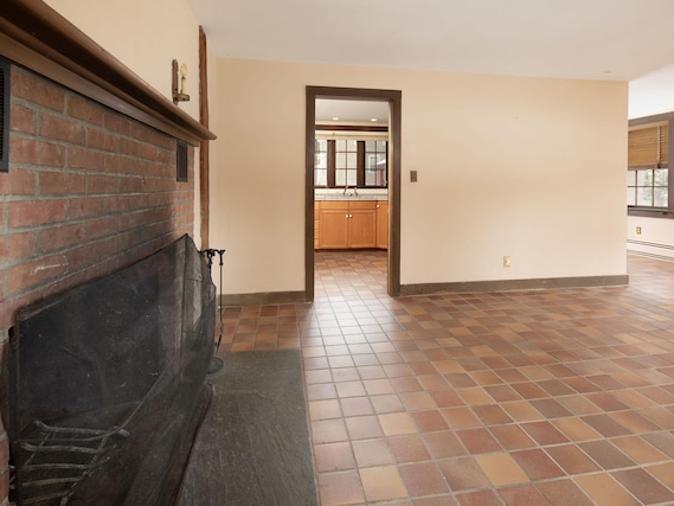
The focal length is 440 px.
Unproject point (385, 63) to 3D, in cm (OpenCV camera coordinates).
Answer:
(45, -177, 409)

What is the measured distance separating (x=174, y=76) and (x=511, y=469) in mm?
2560

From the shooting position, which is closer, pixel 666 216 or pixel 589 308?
pixel 589 308

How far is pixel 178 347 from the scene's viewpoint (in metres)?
1.50

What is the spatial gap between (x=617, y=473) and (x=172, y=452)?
1.57 metres

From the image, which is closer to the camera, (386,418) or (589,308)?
(386,418)

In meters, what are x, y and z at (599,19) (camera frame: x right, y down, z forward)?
(1.89, -1.68, 3.13)

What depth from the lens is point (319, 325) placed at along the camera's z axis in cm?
345

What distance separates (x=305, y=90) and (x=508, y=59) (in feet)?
6.18

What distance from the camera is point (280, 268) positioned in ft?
13.6

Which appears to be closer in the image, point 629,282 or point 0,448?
point 0,448

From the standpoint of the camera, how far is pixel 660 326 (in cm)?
335

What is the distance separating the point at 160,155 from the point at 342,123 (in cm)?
620

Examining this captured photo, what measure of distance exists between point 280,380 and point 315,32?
259 centimetres

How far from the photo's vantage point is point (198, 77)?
3299 mm

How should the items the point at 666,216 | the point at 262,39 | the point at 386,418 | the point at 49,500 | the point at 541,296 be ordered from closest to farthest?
the point at 49,500, the point at 386,418, the point at 262,39, the point at 541,296, the point at 666,216

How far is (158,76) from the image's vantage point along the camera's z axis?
2.20 meters

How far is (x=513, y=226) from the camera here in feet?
15.1

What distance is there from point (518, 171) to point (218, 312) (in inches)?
130

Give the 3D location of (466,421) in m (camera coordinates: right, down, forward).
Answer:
(0.58, 0.76, 1.97)

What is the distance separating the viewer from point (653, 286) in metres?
4.76

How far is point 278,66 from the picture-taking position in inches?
158

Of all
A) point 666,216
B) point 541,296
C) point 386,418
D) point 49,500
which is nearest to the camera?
point 49,500
